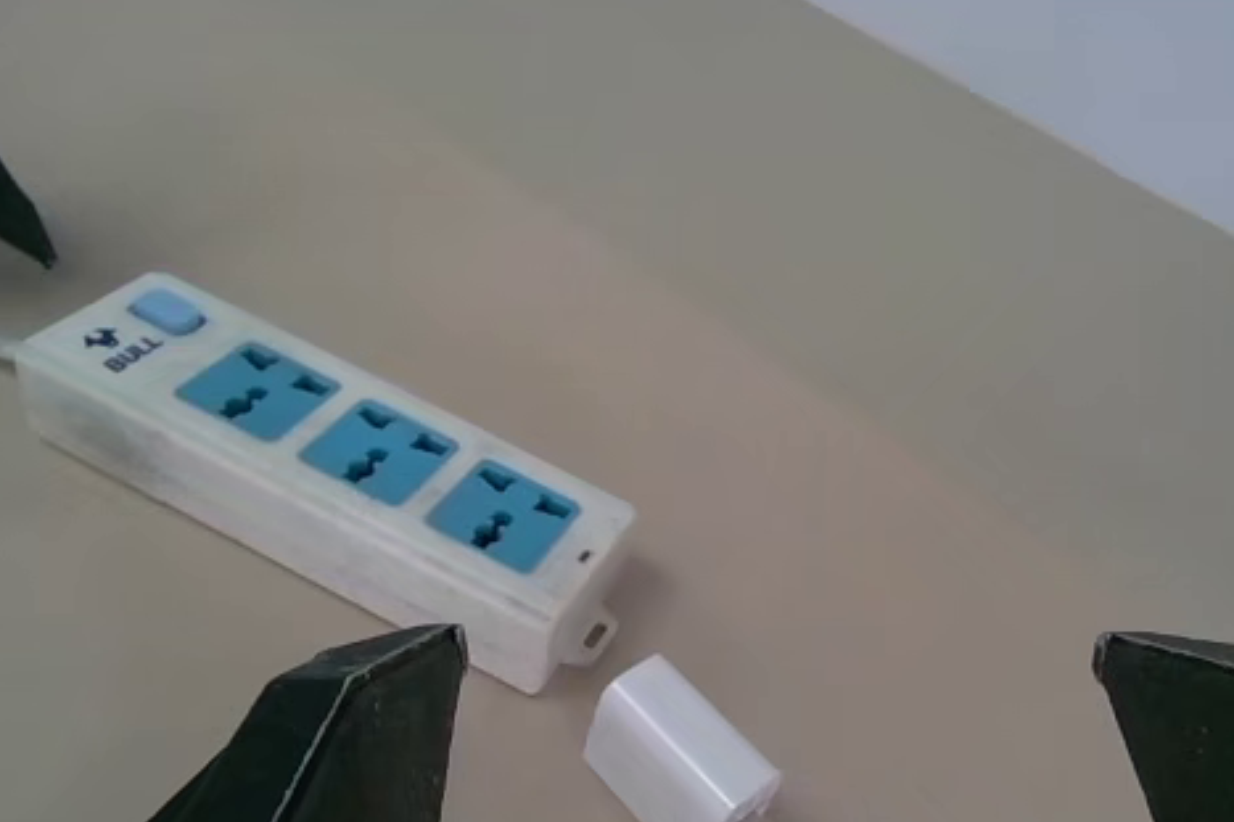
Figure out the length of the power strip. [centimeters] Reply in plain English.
Measured end to end, the power strip is approximately 17.8cm.
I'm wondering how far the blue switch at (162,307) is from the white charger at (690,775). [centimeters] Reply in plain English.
The white charger at (690,775) and the blue switch at (162,307) sit about 20.7cm from each other.
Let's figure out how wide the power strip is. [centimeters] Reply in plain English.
From the image, the width of the power strip is estimated at 6.0cm.
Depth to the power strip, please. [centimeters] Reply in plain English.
From the lens, the power strip is about 28.1cm away.
